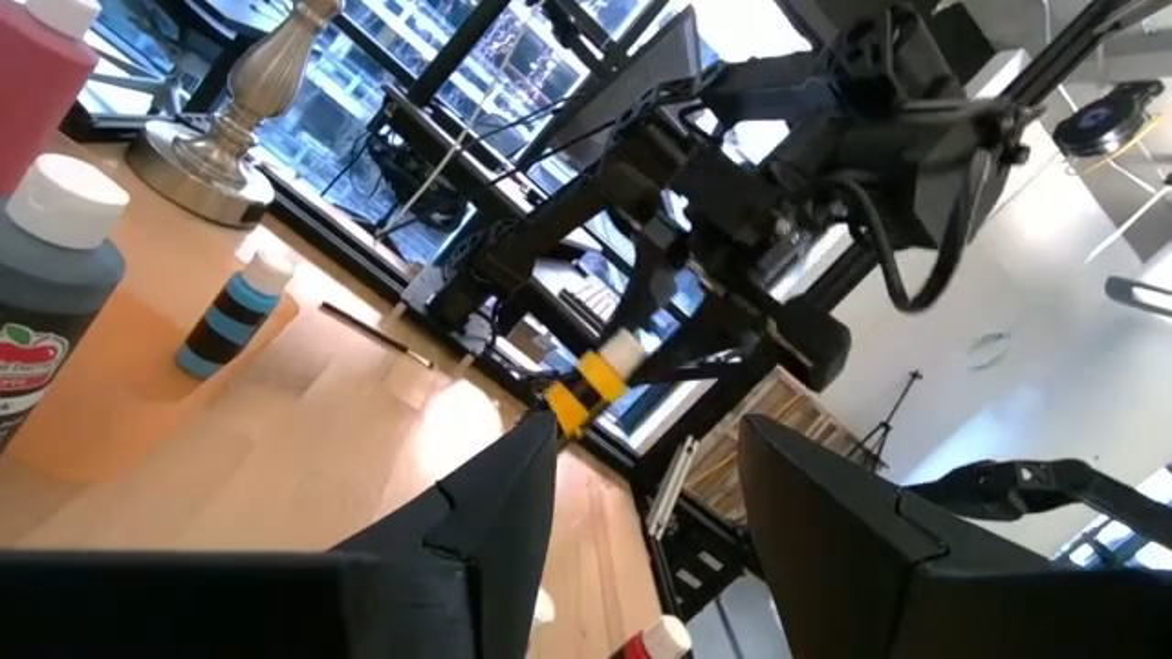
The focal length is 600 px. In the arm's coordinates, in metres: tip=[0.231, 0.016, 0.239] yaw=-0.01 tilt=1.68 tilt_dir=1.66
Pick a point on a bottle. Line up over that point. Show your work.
Bottle: pixel (63, 266)
Going straight down, the gripper lands: below the picture
Offset right in the picture ~ -0.163 m
Offset up in the picture ~ 0.105 m
Picture right, in the arm's axes = (cos(yaw), sin(yaw)) = (cos(-0.01), sin(-0.01)) = (1.000, -0.010)
Picture up, in the arm's axes = (-sin(yaw), cos(yaw)) = (0.010, 1.000)
Move = offset right * picture right + offset up * picture up = -0.163 * (1.000, -0.010) + 0.105 * (0.010, 1.000) = (-0.162, 0.107) m
Goal = tip + move = (0.231, 0.016) + (-0.162, 0.107) = (0.069, 0.123) m
Length of the move = sqrt((-0.162)**2 + 0.107**2) = 0.194 m
Lined up already (within 0.02 m)? 0.194 >= 0.02, so no
